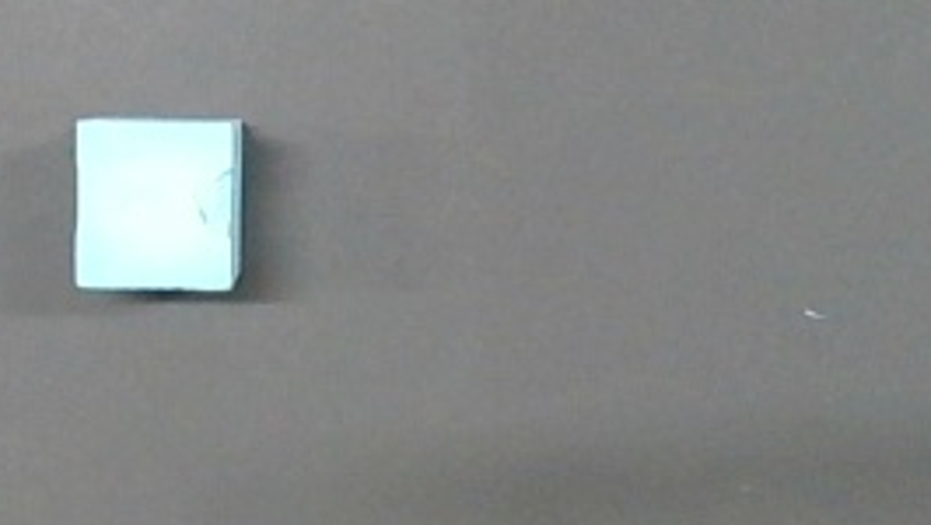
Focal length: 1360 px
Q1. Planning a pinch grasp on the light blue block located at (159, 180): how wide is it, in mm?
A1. That'd be about 60 mm.

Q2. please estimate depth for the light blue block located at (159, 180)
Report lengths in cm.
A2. Somewhere near 50.6 cm.

